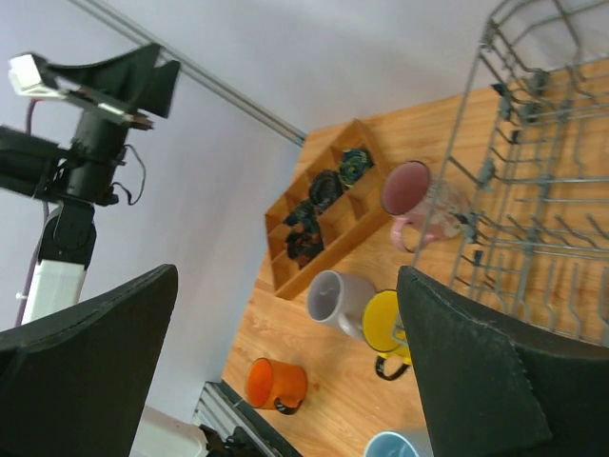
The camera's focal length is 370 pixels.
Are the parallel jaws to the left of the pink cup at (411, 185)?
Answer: yes
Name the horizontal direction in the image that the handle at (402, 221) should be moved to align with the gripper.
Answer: left
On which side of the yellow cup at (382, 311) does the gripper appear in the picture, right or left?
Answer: left
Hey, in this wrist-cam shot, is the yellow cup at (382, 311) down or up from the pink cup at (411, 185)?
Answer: down
